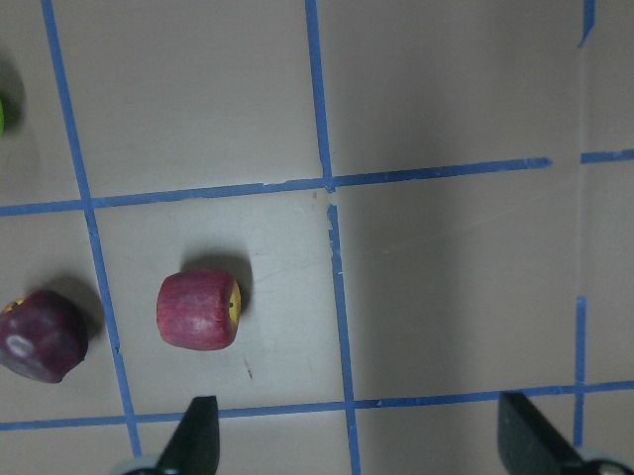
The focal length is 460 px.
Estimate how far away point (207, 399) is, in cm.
14.3
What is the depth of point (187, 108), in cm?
42.9
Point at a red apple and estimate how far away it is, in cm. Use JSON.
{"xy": [199, 301], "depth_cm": 40.7}
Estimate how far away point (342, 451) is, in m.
0.506
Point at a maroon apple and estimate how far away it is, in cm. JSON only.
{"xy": [43, 327], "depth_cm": 43.1}
